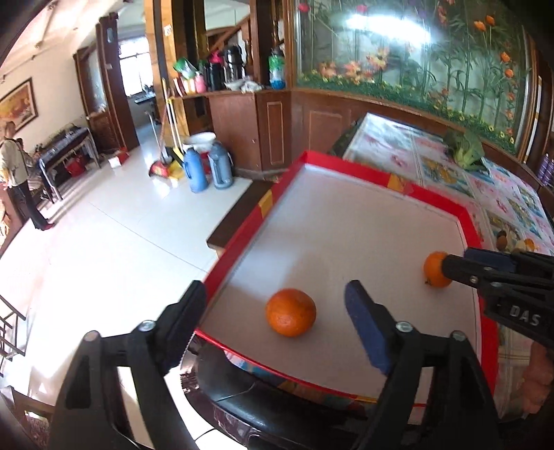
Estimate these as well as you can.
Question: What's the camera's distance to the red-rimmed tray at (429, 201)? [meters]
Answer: 0.24

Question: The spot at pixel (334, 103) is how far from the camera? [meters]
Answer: 1.13

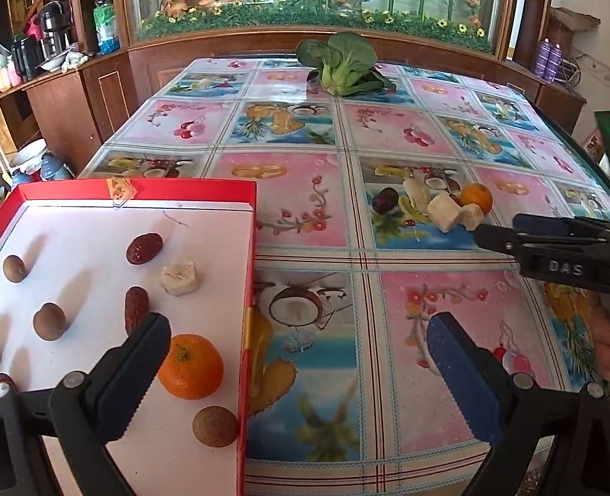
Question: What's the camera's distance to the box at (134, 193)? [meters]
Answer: 0.22

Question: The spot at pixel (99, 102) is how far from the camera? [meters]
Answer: 1.04

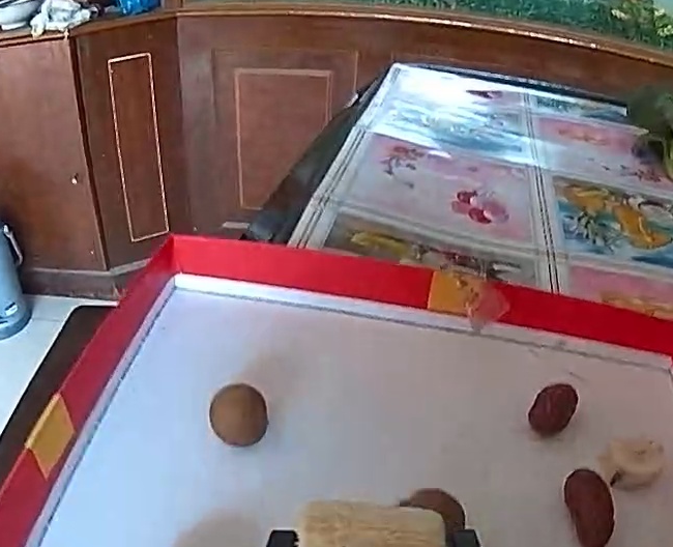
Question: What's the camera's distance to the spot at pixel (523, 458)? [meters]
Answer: 0.23

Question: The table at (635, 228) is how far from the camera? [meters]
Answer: 0.42

